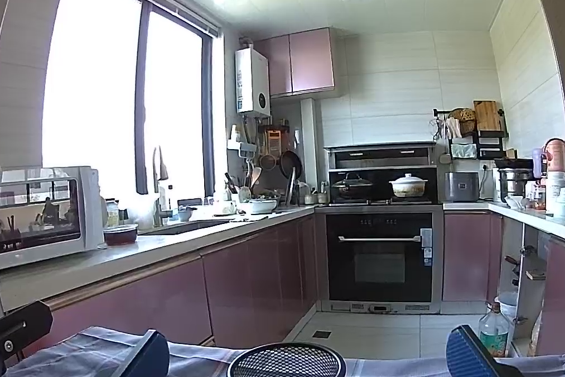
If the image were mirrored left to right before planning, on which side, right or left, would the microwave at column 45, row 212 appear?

Right

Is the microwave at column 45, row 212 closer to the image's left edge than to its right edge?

Yes

